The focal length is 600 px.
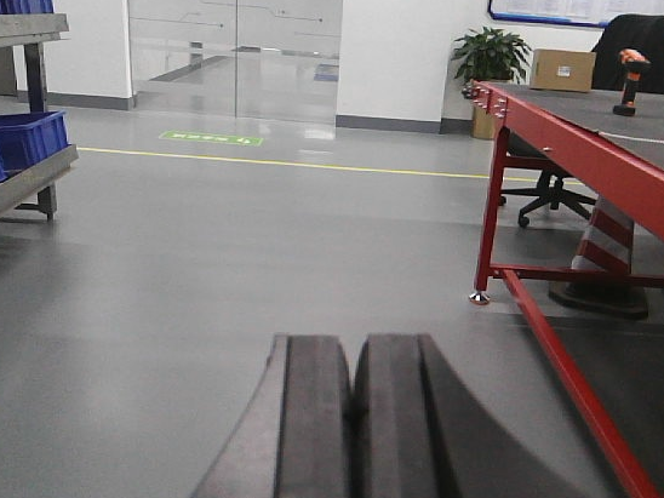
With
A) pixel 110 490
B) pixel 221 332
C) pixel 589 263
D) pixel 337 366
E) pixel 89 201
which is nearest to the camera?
pixel 337 366

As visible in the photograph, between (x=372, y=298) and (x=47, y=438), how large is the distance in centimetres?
113.4

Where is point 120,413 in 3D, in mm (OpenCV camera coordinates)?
(-527, 410, 1542)

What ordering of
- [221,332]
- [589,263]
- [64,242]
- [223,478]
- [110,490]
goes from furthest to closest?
[64,242] > [589,263] > [221,332] > [110,490] > [223,478]

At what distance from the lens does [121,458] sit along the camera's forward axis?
140.4 centimetres

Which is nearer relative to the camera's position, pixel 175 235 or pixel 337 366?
pixel 337 366

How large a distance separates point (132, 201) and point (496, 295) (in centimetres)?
184.7

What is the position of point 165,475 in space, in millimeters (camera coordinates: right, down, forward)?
(-365, 497, 1361)

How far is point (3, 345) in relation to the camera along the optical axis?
1793 millimetres

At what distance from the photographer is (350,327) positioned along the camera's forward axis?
2.00m

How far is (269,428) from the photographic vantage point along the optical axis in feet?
0.30

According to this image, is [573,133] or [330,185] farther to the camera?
[330,185]

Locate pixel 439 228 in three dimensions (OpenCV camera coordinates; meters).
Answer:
(0.535, -0.103, 2.956)

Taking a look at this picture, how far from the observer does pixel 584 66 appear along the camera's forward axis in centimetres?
222.3

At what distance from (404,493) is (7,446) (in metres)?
1.59

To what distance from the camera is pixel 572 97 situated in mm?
2080

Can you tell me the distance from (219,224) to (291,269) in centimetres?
58.7

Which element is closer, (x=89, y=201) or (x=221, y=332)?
(x=221, y=332)

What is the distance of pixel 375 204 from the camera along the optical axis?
3238 mm

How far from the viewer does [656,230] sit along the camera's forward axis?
97.9 centimetres

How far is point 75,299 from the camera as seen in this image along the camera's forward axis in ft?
6.78

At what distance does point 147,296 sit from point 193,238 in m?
0.56

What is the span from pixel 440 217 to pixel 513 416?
161.7cm
